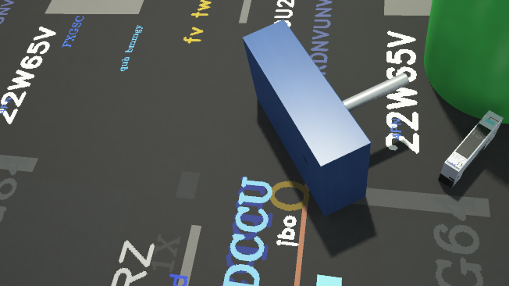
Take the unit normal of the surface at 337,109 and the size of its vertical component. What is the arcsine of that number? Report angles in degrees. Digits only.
90
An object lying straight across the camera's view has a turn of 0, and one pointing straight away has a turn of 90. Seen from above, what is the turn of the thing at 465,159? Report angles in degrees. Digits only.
45
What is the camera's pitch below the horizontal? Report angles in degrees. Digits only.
59
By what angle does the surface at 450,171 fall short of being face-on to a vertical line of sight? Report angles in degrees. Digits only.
89
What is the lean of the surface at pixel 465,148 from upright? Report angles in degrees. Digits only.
90
